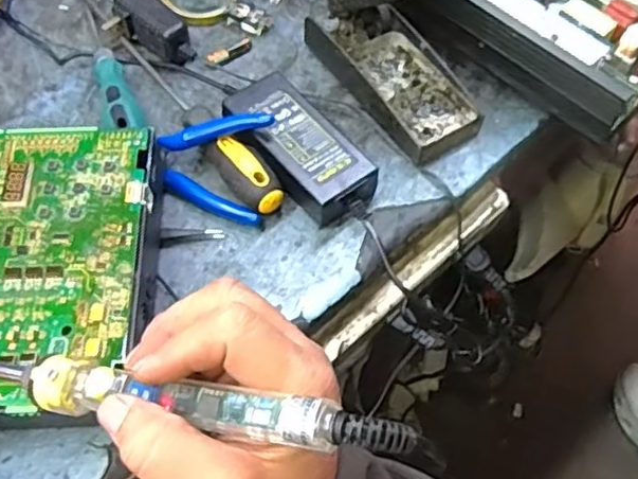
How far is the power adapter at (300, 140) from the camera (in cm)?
52.2
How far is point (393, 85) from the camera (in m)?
0.547
